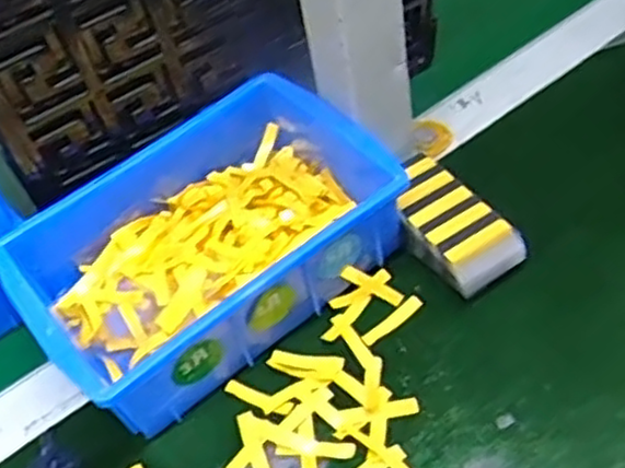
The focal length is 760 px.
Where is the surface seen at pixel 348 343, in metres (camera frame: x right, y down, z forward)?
(0.020, 0.059, 0.412)

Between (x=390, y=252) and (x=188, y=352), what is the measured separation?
129mm

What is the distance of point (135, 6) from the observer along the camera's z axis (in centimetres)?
39.2

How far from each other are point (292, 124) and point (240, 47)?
6.0 centimetres

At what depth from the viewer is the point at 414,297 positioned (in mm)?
424

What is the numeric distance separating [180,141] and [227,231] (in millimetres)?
69

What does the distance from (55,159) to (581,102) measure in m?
0.377

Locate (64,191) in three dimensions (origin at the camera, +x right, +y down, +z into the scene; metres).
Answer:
(-0.144, -0.024, 0.448)

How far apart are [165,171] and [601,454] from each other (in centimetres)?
28.8

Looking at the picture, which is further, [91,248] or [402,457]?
[91,248]

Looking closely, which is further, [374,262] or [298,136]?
[298,136]

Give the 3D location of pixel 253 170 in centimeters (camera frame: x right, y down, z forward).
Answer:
(-3.7, -4.0, 48.1)

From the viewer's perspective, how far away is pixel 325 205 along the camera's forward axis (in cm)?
44.4

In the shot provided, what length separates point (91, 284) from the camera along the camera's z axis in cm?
44.8

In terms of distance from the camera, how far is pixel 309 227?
1.421ft

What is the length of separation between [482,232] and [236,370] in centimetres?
15.5

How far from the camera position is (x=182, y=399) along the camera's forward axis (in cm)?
39.6

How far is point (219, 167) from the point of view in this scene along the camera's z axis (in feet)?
1.595

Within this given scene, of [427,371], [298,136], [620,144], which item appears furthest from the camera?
[620,144]

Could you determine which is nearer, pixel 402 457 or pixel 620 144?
pixel 402 457

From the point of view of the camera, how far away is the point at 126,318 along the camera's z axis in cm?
43.2

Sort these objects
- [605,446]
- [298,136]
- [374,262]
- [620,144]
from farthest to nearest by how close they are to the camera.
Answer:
[620,144] > [298,136] > [374,262] > [605,446]

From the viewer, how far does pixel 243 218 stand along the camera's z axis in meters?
0.444
